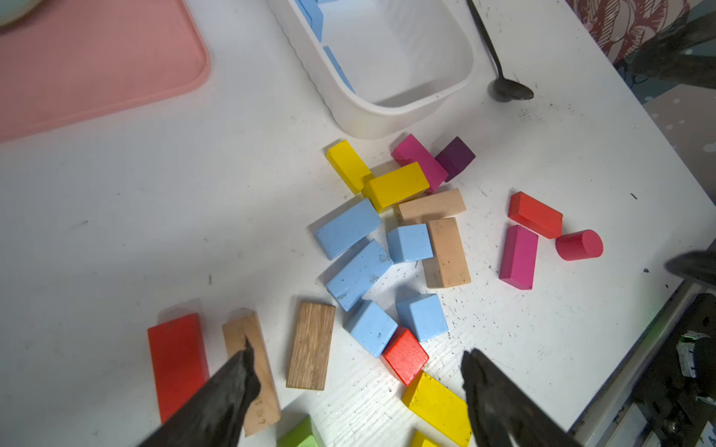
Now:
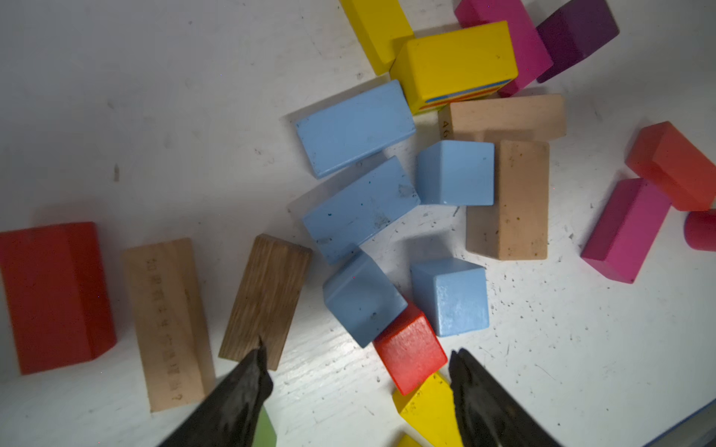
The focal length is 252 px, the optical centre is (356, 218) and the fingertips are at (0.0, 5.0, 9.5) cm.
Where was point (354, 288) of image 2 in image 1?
[365, 319]
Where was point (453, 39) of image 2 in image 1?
[392, 175]
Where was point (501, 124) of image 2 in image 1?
[429, 210]
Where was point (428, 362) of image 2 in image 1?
[418, 362]
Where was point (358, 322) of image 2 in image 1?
[370, 341]
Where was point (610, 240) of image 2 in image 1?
[510, 264]
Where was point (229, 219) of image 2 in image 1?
[280, 295]
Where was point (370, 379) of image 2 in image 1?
[385, 391]
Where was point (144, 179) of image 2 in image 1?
[226, 280]
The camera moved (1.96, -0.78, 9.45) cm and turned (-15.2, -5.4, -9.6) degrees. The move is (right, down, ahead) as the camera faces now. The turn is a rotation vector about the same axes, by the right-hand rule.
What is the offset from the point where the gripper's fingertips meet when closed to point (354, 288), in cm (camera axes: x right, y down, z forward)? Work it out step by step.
In image 1: (365, 319)
Lens distortion: small, but non-square pixels can throw off triangulation
Depth ≈ 11.9 cm
Right of the camera ≈ -0.1 cm
Down from the camera ≈ 3.1 cm
Offset = (right, down, depth) - fingertips = (-0.1, 3.1, 11.9) - (0.0, 5.0, 9.5) = (-0.1, -1.9, 2.4) cm
Between the fingers? no
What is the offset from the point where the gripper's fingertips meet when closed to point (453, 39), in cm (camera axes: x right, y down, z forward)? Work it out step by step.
In image 1: (392, 175)
Lens distortion: small
Without the rotation = (392, 175) rotated by (15.2, 5.4, 9.6) degrees = (434, 109)
Shift in y = 109 - 39 = 70 px
Pixels from centre = 109 - 218 = -109 px
Depth = (focal length × move down - pixels from centre × move ahead) / shift = (252 × (-0.78) - (-109) × 9.45) / 70 = (-196.56 - (-1030.05)) / 70 = 833.49 / 70 = 11.9 cm
Right of the camera ≈ 4.6 cm
Down from the camera ≈ -7.9 cm
Offset = (right, down, depth) - fingertips = (4.6, -7.9, 11.9) - (0.0, 5.0, 9.5) = (4.6, -12.9, 2.4) cm
Between the fingers? no
